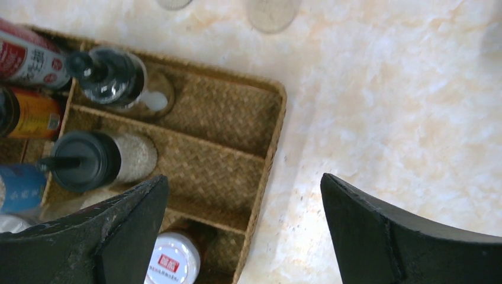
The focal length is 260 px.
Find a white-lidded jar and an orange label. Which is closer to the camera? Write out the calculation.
White-lidded jar: pixel (172, 261), depth ~ 25.4 cm
Orange label: pixel (32, 112), depth ~ 28.5 cm
Depths: 25.4 < 28.5
Closer to the camera: white-lidded jar
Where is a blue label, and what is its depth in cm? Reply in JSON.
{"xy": [18, 186], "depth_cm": 28.9}
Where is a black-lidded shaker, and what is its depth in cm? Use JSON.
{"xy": [97, 159], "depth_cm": 24.8}
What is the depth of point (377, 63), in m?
0.33
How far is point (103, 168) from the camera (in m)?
0.25
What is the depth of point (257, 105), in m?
0.34
